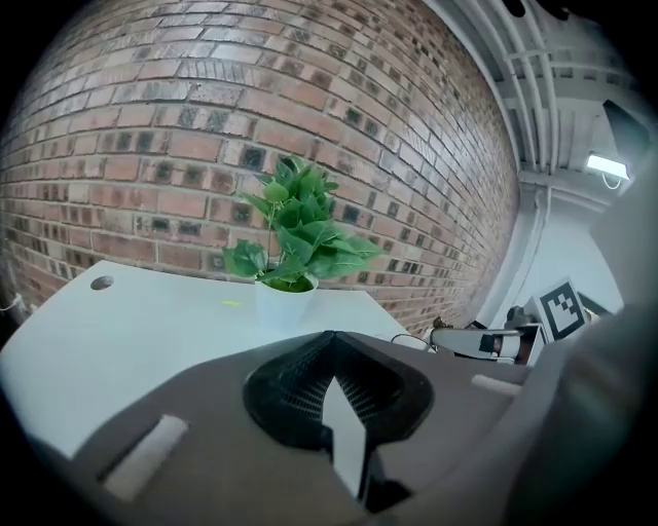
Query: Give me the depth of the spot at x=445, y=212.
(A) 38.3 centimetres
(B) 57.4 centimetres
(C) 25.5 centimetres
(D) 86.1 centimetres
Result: (B) 57.4 centimetres
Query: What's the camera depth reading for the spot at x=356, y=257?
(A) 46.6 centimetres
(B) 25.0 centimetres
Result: (B) 25.0 centimetres
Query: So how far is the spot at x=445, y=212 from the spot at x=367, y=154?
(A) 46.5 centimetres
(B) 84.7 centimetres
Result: (A) 46.5 centimetres
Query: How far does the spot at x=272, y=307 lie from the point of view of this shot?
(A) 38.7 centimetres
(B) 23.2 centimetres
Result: (B) 23.2 centimetres
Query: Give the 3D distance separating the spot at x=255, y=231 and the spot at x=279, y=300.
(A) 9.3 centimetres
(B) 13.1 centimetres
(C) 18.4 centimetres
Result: (C) 18.4 centimetres
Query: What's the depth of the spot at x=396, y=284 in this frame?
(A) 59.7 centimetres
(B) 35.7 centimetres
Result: (A) 59.7 centimetres
